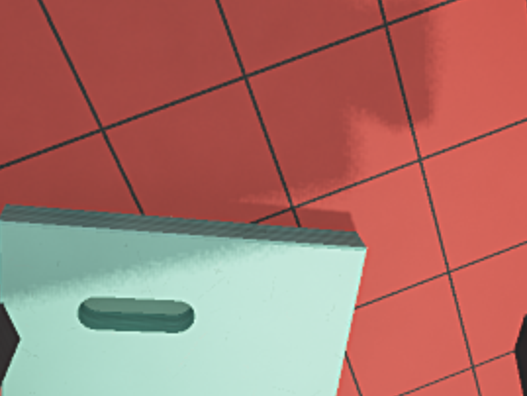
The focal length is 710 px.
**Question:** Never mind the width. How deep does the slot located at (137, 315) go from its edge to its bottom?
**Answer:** 0.3 in

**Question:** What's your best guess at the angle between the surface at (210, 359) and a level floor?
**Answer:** 0 degrees

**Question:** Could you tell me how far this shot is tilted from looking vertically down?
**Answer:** 22 degrees

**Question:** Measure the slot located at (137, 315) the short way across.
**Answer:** 0.3 in

